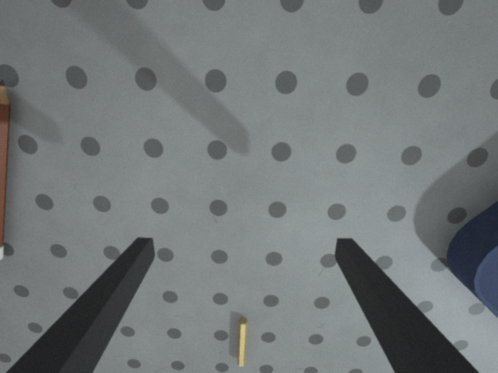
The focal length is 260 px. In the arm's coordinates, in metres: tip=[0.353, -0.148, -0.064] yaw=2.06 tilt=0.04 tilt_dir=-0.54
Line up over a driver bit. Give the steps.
Driver bit: pixel (242, 341)
Going straight down, the gripper lands at: (247, 212)
Gap right in the image ≈ -0.003 m
Gap up in the image ≈ -0.098 m
Image right, in the arm's axes = (cos(yaw), sin(yaw)) = (cos(2.06), sin(2.06)) = (-0.470, 0.883)
Image up, in the arm's axes = (-sin(yaw), cos(yaw)) = (-0.883, -0.470)
Move = gap right × image right + gap up × image up = -0.003 × (-0.470, 0.883) + (-0.098) × (-0.883, -0.470) = (0.088, 0.043) m
Target = tip + move = (0.353, -0.148) + (0.088, 0.043) = (0.441, -0.105) m
Length of the move = √(0.088² + 0.043²) = 0.098 m
Lined up before moving (within 0.02 m)? 0.098 ≥ 0.02, so no
